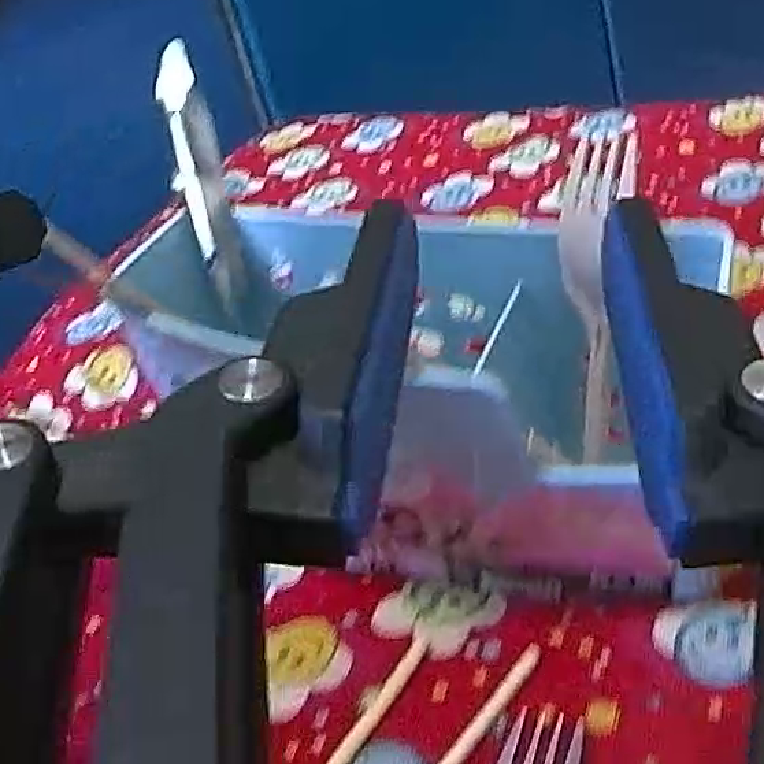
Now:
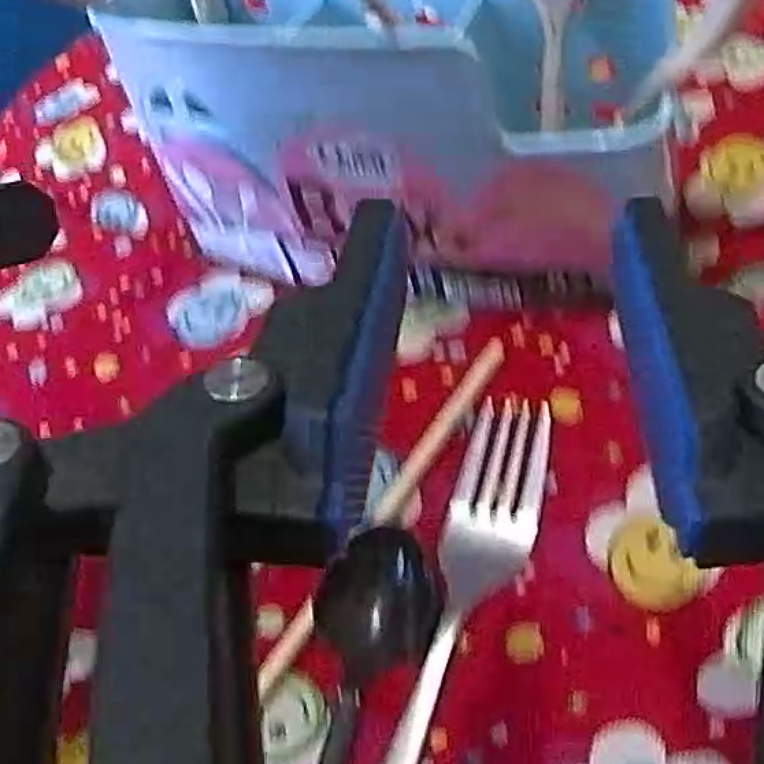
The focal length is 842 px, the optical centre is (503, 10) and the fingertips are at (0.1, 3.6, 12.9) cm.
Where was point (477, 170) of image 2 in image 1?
[512, 486]
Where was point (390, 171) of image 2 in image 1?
[419, 480]
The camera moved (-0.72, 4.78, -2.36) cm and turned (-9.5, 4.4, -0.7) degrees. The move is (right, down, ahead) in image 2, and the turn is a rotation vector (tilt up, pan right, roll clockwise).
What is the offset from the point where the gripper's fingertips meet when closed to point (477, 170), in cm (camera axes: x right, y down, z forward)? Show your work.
Match in image 1: (512, 486)
Lens distortion: too large to triangulate
Depth by eye ~ 24.1 cm
Right of the camera = (x - centre x) * depth / focal length = (477 - 503) * 24.1 / 842 = -0.7 cm
Down from the camera = (y - centre y) * depth / focal length = (170 - 10) * 24.1 / 842 = 4.6 cm
Offset = (right, down, depth) - fingertips = (-0.7, 4.6, 24.1) - (0.1, 3.6, 12.9) = (-0.8, 1.0, 11.2) cm
Between the fingers? no
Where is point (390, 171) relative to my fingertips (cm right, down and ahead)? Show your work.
Match in image 1: (419, 480)
Lens distortion: too large to triangulate
Depth by eye ~ 24.9 cm
Right of the camera ~ -3.4 cm
Down from the camera ~ 4.9 cm
Offset = (right, down, depth) - fingertips = (-3.4, 4.9, 24.9) - (0.1, 3.6, 12.9) = (-3.5, 1.3, 12.0) cm
Between the fingers? no
